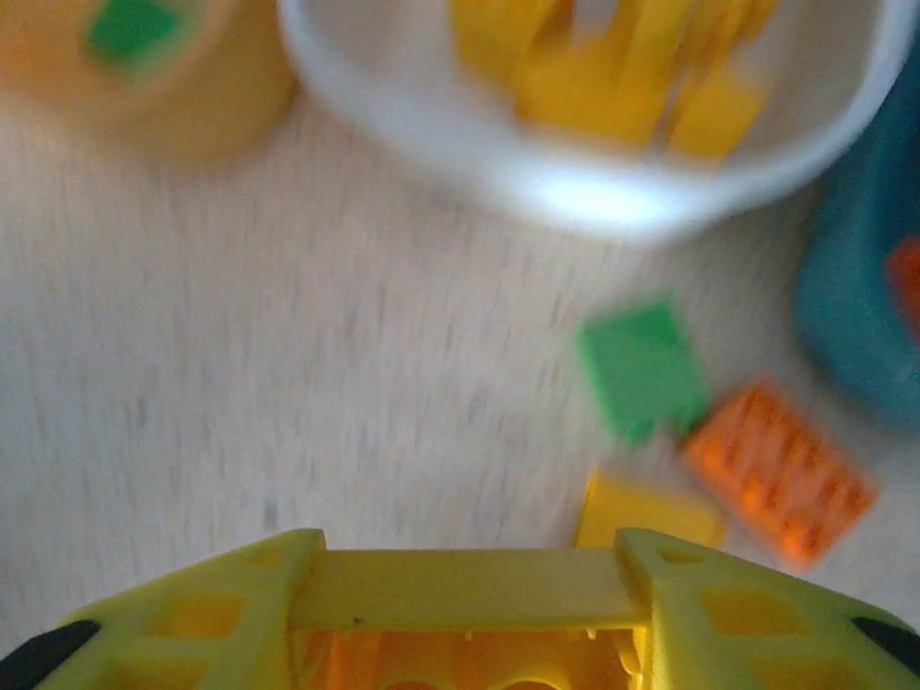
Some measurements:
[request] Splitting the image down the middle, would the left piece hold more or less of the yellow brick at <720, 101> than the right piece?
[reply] less
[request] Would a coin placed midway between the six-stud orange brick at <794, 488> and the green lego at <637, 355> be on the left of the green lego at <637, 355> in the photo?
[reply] no
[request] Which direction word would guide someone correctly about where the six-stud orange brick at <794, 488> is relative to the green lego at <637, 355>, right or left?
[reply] right
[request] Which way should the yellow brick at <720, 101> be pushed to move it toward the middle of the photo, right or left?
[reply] left
